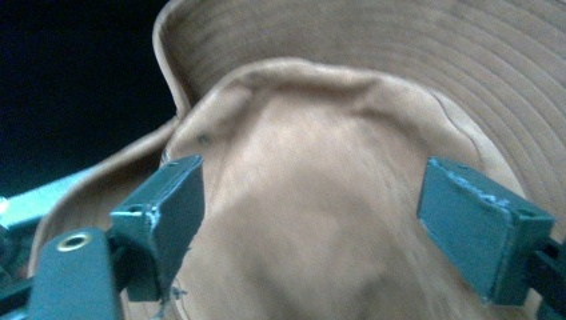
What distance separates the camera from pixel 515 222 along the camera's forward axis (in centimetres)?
6.3

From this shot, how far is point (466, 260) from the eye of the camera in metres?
0.08

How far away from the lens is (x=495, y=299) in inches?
2.73

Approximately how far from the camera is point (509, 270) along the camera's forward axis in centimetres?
6.7

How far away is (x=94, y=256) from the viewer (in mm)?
58

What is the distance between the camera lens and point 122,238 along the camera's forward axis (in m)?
0.07

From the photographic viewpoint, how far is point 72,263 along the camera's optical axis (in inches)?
2.19

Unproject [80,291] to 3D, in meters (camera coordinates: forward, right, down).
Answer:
(0.050, -0.035, 0.023)

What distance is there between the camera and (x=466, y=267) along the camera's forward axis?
3.05 inches

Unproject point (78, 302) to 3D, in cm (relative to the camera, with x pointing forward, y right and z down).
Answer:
(4.8, -3.4, 2.4)
